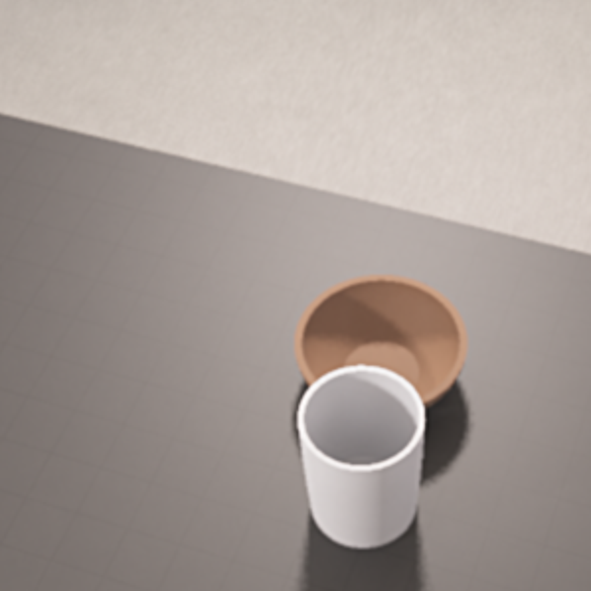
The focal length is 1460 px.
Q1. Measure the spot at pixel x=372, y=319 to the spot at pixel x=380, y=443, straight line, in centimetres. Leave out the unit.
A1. 10.5

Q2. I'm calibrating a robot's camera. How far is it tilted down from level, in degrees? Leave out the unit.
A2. 50

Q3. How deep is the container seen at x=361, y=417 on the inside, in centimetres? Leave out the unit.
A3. 9.0

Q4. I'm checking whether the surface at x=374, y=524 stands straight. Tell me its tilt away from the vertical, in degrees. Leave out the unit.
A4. 3

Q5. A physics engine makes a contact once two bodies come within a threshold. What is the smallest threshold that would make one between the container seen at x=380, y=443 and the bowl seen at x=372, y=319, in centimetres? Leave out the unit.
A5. 0.7

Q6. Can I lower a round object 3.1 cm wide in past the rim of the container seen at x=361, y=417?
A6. Yes

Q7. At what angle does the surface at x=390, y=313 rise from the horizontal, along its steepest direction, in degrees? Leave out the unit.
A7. 45

